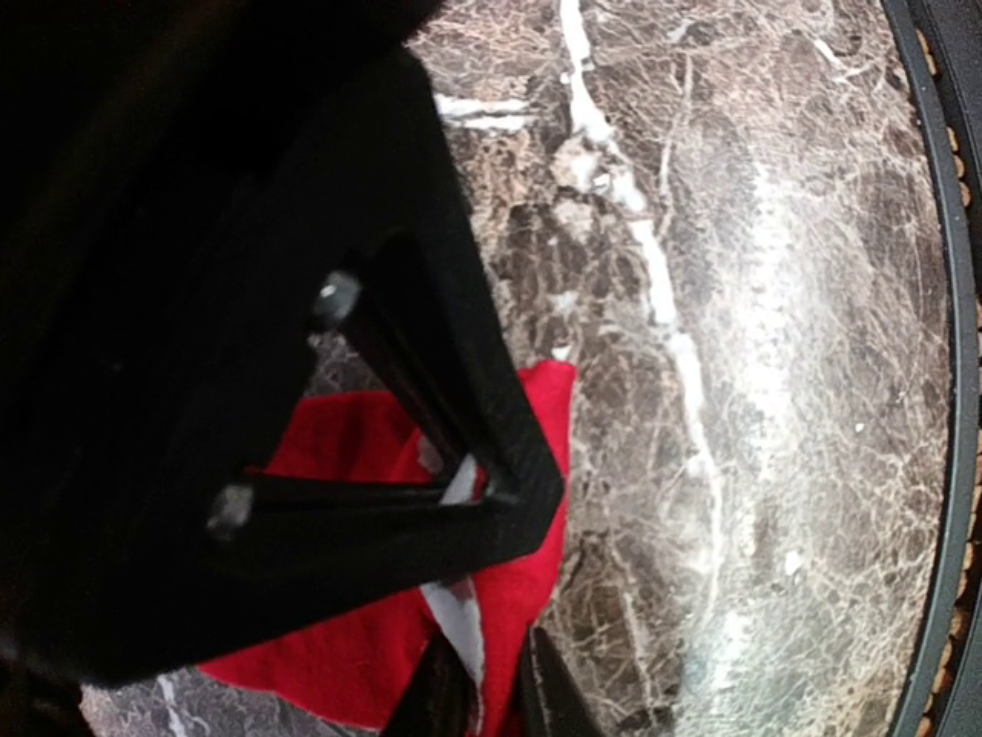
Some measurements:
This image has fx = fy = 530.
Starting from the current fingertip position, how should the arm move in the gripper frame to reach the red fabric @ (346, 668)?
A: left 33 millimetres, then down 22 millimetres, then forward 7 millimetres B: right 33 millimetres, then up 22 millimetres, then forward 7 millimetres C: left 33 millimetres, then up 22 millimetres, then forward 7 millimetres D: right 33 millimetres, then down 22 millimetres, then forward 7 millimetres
A
